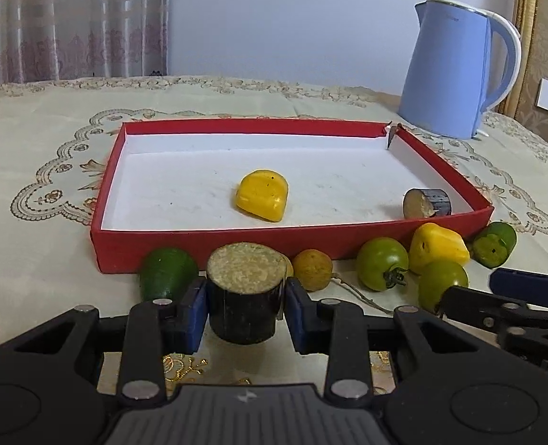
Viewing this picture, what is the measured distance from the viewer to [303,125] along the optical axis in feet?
1.253

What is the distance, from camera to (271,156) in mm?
365

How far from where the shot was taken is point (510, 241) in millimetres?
244

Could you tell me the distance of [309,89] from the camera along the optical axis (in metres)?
0.666

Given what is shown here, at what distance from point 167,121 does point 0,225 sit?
0.631ft

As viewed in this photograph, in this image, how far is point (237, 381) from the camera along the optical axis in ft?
0.521

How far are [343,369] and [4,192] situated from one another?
1.073 feet

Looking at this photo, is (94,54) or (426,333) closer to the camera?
(426,333)

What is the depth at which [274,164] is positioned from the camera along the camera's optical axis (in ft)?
1.155

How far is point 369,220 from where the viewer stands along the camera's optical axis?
0.962ft

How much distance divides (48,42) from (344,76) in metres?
0.998

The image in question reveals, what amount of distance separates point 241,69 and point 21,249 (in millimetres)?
1220

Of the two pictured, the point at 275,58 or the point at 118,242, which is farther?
the point at 275,58

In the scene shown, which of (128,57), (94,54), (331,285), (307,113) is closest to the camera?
(331,285)

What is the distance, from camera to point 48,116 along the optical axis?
42.2 cm

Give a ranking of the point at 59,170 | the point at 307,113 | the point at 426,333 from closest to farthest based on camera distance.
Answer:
1. the point at 426,333
2. the point at 59,170
3. the point at 307,113

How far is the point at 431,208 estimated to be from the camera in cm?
26.5

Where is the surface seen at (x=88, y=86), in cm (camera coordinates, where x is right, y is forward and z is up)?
(-33.8, 55.6, 24.8)

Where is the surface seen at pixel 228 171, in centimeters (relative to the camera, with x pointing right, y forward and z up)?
(-4.3, 33.0, 4.8)

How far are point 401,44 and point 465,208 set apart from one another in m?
1.017

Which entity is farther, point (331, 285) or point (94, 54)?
point (94, 54)

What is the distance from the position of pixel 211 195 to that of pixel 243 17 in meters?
1.127

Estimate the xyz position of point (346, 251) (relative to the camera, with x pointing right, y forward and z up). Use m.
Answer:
(0.049, 0.236, -0.020)
